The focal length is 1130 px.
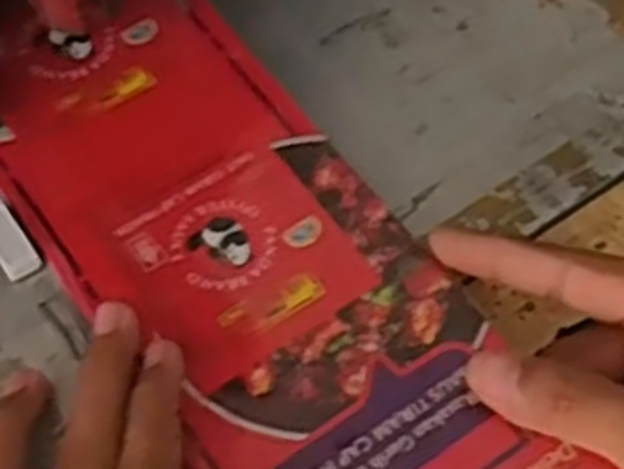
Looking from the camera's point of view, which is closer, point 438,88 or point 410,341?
point 410,341

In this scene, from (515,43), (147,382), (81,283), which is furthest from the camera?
(515,43)

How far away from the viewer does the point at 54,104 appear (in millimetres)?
417

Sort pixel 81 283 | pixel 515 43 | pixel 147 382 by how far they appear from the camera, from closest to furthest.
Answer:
pixel 147 382
pixel 81 283
pixel 515 43

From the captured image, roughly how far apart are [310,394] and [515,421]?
0.214 feet

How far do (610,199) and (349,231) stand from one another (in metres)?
0.094

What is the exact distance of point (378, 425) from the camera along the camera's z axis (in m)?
0.348

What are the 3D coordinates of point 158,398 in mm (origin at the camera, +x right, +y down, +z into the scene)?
(-46, 49, 338)

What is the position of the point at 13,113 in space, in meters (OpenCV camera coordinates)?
(-0.107, -0.043, 0.416)

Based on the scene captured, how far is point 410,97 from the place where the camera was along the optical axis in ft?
1.356

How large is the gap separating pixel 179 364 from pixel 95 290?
0.048 metres

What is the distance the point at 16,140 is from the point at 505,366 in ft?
0.634

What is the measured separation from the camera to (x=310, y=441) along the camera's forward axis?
344 millimetres

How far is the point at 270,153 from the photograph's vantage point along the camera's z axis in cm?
40.0

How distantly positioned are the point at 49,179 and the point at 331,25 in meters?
0.121

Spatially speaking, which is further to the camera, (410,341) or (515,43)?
(515,43)

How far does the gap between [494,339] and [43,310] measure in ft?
0.488

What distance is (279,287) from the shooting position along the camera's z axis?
0.375 meters

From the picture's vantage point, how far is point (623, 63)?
1.368 ft

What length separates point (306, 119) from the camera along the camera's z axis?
408mm

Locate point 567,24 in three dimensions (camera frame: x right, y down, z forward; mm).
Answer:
(97, -79, 429)

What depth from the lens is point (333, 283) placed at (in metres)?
0.374

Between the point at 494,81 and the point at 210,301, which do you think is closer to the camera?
the point at 210,301
